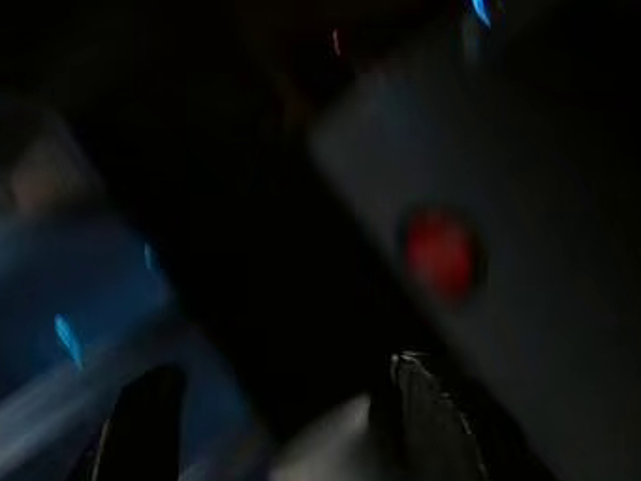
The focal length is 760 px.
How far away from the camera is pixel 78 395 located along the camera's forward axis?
0.51m

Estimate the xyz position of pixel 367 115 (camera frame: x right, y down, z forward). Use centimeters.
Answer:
(2.1, -6.0, 37.6)

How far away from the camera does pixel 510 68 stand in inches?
14.61

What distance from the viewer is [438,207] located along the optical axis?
37.3cm

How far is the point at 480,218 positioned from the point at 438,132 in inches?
1.76

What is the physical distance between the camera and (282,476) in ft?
1.67

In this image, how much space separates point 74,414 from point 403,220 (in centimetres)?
27.5

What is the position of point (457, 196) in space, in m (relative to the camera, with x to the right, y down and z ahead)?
(0.062, -0.021, 0.371)

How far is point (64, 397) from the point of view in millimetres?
510

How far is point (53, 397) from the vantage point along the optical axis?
0.51 metres

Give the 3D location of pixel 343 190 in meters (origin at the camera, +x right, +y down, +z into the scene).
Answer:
(0.010, -0.025, 0.397)

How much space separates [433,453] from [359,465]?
426mm

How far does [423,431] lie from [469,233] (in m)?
0.28

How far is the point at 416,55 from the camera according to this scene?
365 millimetres

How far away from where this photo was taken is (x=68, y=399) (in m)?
0.51

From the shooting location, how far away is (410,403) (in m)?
0.10
